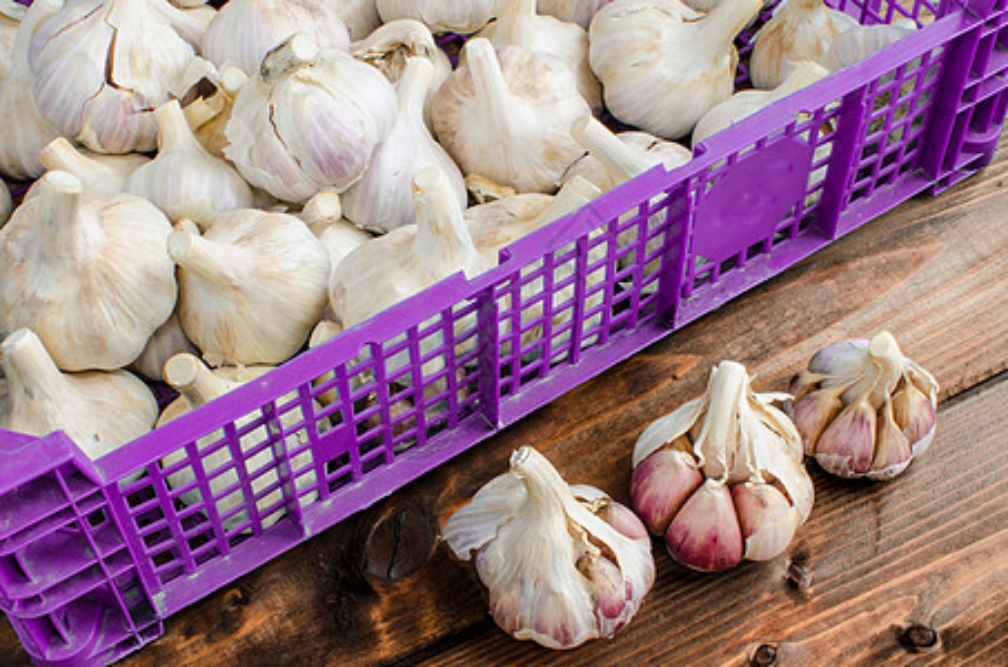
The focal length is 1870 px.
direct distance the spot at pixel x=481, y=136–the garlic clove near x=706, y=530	150 mm
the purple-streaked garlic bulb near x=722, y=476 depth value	519 mm
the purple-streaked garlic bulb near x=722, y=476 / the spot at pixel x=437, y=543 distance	88 mm
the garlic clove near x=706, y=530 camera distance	519 mm
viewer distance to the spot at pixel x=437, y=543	547 mm
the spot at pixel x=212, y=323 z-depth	547 mm
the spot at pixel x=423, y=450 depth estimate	556 mm
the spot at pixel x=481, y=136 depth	589 mm
